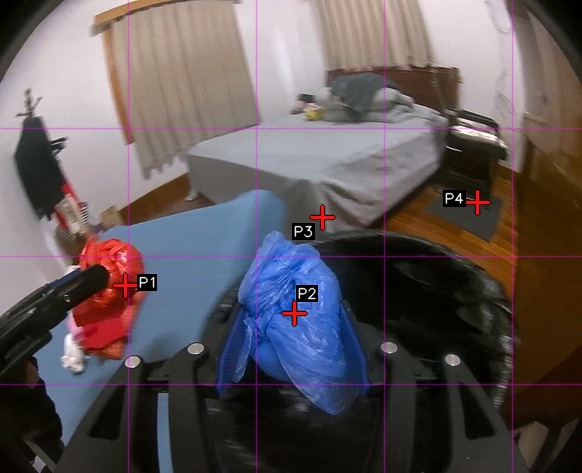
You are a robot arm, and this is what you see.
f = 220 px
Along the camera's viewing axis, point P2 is 98 millimeters out.
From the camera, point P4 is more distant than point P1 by 1036 millimeters.
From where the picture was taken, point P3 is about 758 millimeters away.
